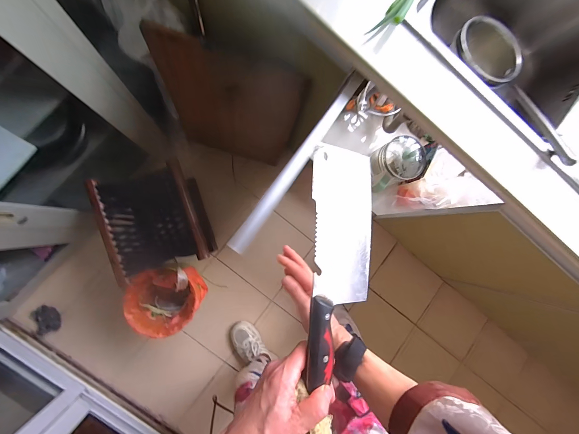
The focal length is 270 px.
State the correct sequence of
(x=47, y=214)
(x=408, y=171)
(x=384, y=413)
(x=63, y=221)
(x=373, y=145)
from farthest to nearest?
(x=373, y=145), (x=408, y=171), (x=63, y=221), (x=47, y=214), (x=384, y=413)

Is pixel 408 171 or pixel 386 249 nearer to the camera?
pixel 408 171

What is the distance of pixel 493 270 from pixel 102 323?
1.646 m

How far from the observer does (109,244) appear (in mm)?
731

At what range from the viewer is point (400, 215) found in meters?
1.076

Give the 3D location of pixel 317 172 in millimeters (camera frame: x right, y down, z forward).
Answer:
(32, -52, 306)

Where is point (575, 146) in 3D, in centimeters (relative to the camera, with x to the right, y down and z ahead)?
(54.3, -13.5, 50.5)

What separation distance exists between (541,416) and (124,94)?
2.462 meters

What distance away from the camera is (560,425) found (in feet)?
4.742

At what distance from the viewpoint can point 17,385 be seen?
2.849 feet

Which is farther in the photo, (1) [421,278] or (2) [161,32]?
(1) [421,278]

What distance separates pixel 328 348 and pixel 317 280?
0.239ft

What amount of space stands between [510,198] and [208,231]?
0.950 metres

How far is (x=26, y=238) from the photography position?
715 millimetres

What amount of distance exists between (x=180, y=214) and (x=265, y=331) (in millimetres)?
601

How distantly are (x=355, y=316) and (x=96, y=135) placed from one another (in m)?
1.134

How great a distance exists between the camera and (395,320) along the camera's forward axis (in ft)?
3.880

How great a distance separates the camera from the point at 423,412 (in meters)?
0.313

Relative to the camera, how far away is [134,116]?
2.381ft

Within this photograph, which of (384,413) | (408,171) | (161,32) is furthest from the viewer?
(408,171)

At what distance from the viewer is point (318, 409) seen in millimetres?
260

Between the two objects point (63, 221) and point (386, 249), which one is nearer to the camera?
point (63, 221)

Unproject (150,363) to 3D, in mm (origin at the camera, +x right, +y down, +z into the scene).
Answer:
(-532, 560, 1017)
